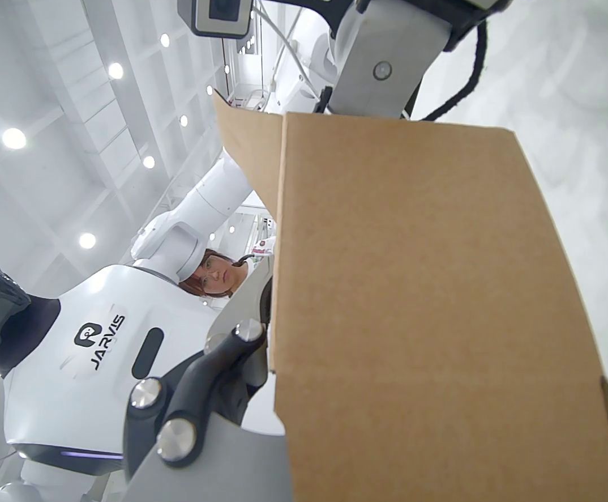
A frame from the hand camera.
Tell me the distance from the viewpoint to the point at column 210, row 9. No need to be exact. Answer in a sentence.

The estimated depth of the point at column 210, row 9 from the camera is 13 cm.

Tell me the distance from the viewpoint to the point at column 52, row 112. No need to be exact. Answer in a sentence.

The estimated depth of the point at column 52, row 112 from the camera is 349 cm.

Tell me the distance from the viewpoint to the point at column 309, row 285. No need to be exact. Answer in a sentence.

The estimated depth of the point at column 309, row 285 from the camera is 6 cm.

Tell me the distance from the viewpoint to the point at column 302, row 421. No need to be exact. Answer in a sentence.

The estimated depth of the point at column 302, row 421 from the camera is 5 cm.

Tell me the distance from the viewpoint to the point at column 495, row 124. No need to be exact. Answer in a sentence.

The estimated depth of the point at column 495, row 124 from the camera is 29 cm.

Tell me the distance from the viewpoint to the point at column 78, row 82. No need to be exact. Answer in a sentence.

The estimated depth of the point at column 78, row 82 from the camera is 363 cm.

